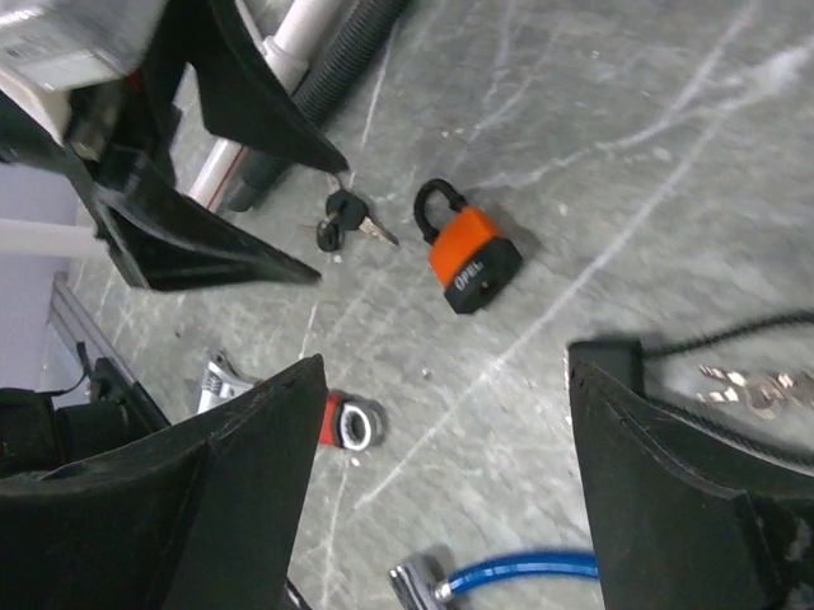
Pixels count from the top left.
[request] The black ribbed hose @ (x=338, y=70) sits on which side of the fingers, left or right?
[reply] left
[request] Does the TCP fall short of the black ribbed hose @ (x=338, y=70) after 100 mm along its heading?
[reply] yep
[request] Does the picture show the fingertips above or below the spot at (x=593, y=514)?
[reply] above
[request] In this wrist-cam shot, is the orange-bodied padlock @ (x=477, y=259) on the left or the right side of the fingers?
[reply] right
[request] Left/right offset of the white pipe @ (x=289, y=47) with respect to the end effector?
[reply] 11.8 cm to the left
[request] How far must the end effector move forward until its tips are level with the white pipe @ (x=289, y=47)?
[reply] about 29.8 cm
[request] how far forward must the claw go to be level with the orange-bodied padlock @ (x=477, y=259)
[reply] about 12.1 cm
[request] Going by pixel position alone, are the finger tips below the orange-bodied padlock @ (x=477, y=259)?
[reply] yep
